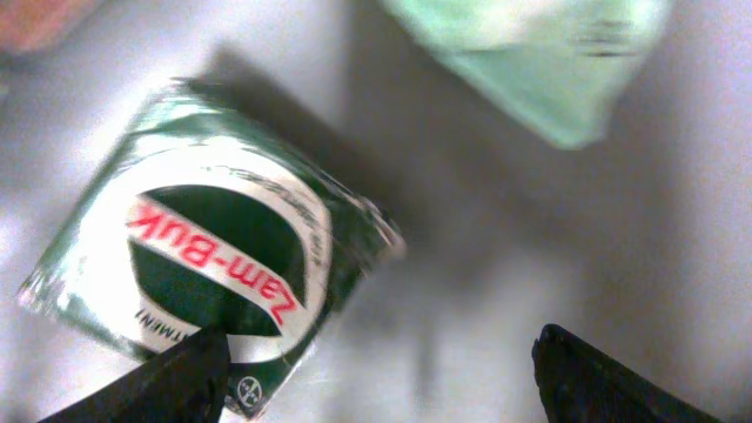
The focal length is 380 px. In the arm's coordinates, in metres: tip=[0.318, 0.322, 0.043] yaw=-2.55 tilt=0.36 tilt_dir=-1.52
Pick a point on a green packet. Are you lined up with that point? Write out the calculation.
Green packet: at (215, 235)
Spot straight below the gripper: (359, 306)
Gap right in the image ≈ -0.036 m
Gap up in the image ≈ 0.029 m
Image right, in the arm's axes = (cos(yaw), sin(yaw)) = (cos(-2.55), sin(-2.55)) = (-0.830, -0.558)
Image up, in the arm's axes = (-sin(yaw), cos(yaw)) = (0.558, -0.830)
Move = gap right × image right + gap up × image up = -0.036 × (-0.830, -0.558) + 0.029 × (0.558, -0.830) = (0.046, -0.004) m
Goal = tip + move = (0.318, 0.322) + (0.046, -0.004) = (0.364, 0.318) m
Distance to move = √(0.046² + (-0.004)²) = 0.046 m
Lined up (within 0.02 m)? 0.046 ≥ 0.02, so no
